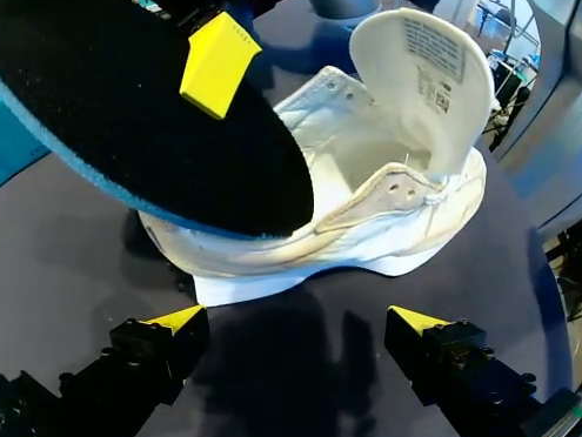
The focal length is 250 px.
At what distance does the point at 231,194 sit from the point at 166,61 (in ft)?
0.176

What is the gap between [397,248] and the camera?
15.4 centimetres

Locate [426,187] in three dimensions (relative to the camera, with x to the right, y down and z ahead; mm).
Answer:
(66, -15, 108)

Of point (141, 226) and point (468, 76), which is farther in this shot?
point (141, 226)

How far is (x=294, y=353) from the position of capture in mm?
161

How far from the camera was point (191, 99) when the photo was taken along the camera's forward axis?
0.072 metres

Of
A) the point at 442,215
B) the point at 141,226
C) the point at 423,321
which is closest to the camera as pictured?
the point at 423,321

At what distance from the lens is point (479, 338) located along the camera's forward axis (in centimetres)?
6.0

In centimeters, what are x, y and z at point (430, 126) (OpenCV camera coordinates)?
(8.1, -5.3, 12.0)

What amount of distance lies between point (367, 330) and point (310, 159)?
0.136 m

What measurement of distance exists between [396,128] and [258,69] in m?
0.272

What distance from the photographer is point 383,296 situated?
182mm

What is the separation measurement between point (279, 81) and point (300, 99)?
0.719ft

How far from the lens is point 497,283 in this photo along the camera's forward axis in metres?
0.185

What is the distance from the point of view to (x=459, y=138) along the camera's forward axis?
0.094m

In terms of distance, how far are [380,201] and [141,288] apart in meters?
0.191

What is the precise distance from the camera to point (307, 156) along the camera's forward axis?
174 mm

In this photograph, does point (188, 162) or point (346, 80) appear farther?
point (346, 80)

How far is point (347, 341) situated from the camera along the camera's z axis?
166 millimetres

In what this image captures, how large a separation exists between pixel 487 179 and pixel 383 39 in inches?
10.65

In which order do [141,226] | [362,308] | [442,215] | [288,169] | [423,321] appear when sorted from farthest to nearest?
[141,226]
[362,308]
[442,215]
[288,169]
[423,321]

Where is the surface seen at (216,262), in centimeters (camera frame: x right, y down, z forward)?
(-3.6, 2.1, 11.4)

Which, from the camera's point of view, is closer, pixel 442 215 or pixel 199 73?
pixel 199 73
